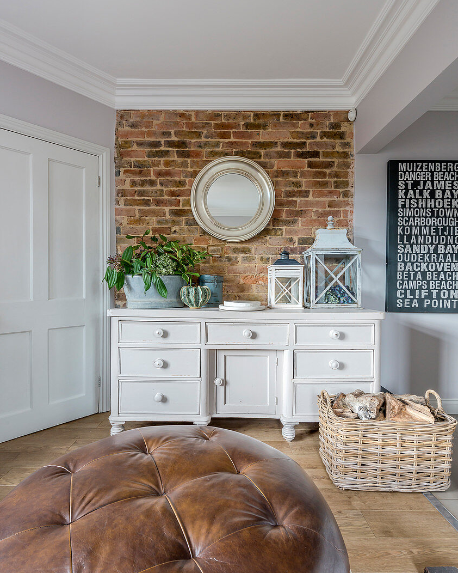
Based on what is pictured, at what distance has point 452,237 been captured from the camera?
2685 millimetres

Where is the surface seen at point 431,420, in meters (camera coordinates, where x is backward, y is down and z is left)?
(-1.76, 0.64, -0.98)

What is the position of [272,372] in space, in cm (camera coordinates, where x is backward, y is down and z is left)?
(-229, 54, -27)

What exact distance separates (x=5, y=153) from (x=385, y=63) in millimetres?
2386

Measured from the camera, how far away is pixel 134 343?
227cm

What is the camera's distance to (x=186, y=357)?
2259mm

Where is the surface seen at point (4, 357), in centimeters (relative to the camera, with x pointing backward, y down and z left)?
(-227, 44, 140)

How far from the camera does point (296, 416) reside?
2.24m

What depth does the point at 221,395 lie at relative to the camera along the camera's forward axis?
2306mm

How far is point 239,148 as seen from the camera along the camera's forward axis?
2.76m

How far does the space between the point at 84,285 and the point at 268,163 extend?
1647 millimetres

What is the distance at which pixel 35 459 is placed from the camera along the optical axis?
2039mm

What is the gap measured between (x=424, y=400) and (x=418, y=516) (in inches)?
22.8

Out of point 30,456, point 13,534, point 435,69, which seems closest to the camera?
point 13,534

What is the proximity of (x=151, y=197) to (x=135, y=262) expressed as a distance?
636 millimetres

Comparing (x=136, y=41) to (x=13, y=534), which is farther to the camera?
(x=136, y=41)

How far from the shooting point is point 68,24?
2.09 metres

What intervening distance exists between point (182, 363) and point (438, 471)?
1.45 m

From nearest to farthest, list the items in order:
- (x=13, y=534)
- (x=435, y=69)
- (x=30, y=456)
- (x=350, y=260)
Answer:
(x=13, y=534), (x=435, y=69), (x=30, y=456), (x=350, y=260)

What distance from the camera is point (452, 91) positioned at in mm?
2599

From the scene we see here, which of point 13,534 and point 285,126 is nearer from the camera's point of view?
point 13,534

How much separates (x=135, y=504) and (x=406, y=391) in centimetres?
243

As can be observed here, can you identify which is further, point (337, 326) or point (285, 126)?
point (285, 126)
